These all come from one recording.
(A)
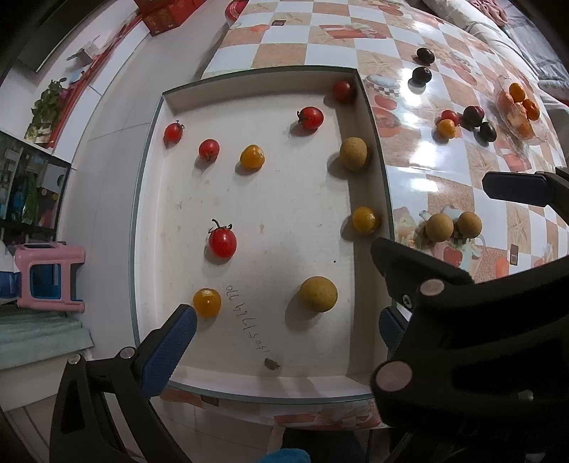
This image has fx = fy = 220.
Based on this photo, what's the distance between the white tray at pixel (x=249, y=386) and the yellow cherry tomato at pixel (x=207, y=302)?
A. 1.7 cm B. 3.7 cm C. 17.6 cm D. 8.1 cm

D

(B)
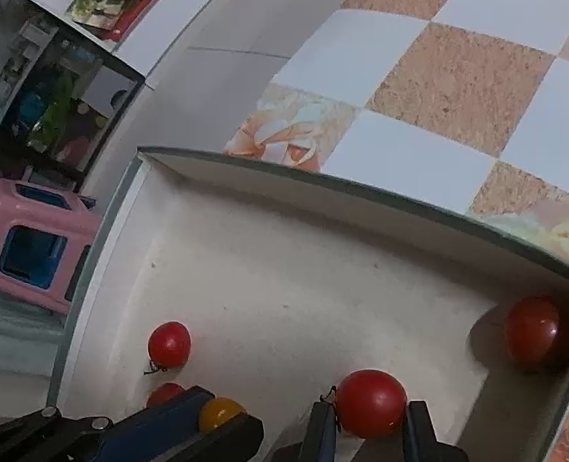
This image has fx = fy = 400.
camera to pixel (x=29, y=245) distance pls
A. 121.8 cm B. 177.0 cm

A

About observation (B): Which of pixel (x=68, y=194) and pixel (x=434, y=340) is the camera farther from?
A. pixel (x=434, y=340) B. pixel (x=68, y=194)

B

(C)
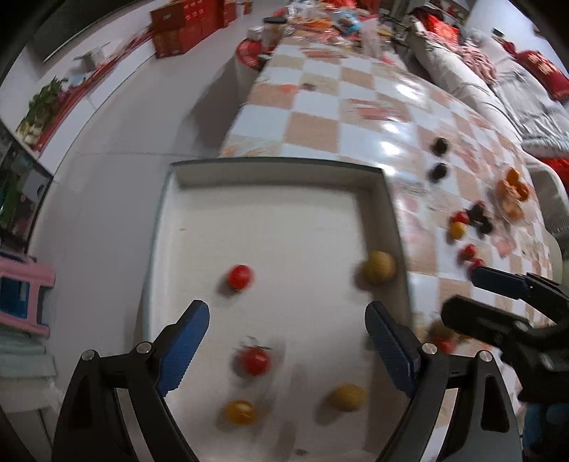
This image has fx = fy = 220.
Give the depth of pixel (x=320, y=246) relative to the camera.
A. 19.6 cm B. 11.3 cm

A

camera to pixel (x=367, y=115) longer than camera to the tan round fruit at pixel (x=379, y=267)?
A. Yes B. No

A

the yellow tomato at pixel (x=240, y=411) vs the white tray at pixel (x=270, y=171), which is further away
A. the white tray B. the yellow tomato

A

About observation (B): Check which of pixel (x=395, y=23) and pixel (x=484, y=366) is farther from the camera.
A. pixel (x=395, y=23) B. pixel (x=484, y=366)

A

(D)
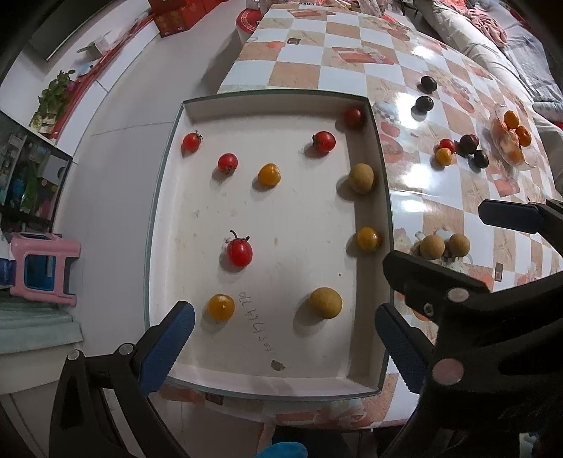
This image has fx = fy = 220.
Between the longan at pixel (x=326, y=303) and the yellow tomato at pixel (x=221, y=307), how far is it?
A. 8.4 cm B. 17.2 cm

A

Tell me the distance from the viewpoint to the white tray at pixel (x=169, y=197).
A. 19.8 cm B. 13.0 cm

A

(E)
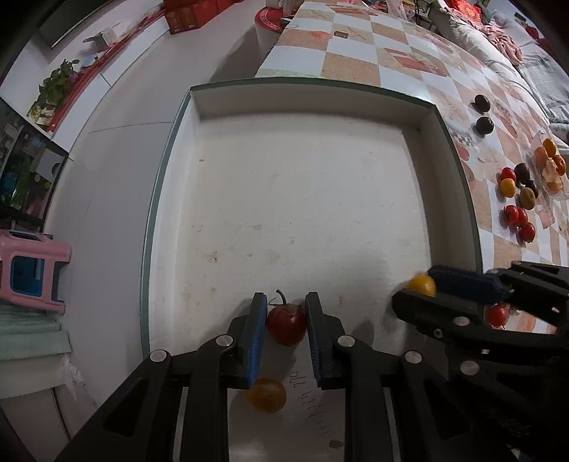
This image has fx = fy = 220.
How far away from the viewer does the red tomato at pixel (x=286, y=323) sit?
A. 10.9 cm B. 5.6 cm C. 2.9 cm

A

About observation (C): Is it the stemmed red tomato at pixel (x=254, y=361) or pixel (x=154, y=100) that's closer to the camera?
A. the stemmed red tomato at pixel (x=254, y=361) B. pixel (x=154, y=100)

A

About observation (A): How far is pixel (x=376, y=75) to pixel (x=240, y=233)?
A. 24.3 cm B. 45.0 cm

A

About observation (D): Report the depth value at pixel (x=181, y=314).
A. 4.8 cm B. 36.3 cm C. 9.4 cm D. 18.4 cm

C

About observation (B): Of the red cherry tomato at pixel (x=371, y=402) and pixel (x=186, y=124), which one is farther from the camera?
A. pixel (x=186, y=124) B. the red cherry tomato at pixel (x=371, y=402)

A

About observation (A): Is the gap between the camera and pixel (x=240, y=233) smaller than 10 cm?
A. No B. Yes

A

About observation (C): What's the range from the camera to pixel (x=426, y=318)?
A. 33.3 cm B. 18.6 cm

B

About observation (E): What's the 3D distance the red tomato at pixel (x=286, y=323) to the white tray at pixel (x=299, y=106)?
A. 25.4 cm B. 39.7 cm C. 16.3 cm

C

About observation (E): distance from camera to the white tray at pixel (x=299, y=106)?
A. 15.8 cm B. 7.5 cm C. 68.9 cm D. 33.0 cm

A

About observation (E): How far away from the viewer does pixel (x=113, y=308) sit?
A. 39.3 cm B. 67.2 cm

B

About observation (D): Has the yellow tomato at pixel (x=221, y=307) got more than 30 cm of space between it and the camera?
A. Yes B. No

B

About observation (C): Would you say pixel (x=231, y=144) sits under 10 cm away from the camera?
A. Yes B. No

B

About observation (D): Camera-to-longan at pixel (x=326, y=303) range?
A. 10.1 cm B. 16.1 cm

B

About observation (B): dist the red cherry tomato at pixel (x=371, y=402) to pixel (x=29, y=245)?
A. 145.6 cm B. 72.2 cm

A

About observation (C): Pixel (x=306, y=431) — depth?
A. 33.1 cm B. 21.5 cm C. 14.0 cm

C

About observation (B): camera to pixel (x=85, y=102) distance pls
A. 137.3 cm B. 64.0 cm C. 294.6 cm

A

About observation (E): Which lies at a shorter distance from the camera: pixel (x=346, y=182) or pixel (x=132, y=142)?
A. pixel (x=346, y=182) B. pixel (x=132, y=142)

A

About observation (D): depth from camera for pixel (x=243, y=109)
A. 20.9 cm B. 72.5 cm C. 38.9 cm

A

